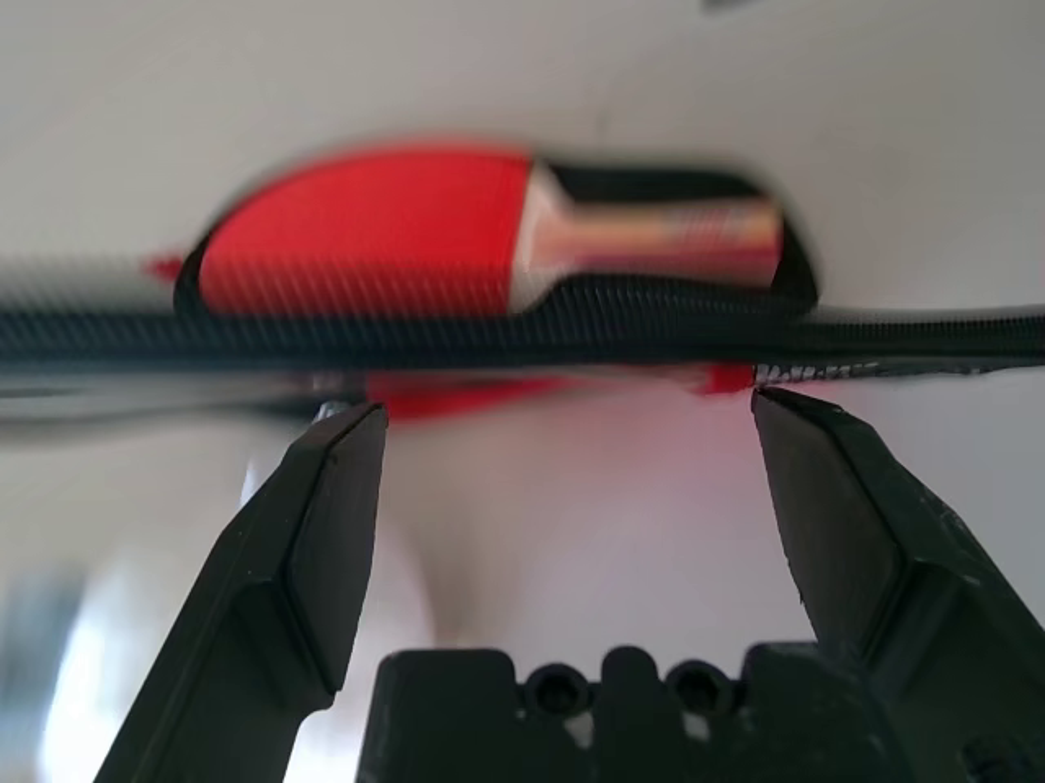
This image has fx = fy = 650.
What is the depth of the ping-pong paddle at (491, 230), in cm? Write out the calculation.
Real size ≈ 25.2 cm
Opposite edges: (217, 230), (781, 230)
Size in pixels = 781 − 217 = 564 px
Depth = focal length × real size ÷ size in pixels = 650 × 25.2 ÷ 564 = 29.0 cm
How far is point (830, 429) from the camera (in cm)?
9.4
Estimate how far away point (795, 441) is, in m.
0.102
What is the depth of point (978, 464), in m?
0.220
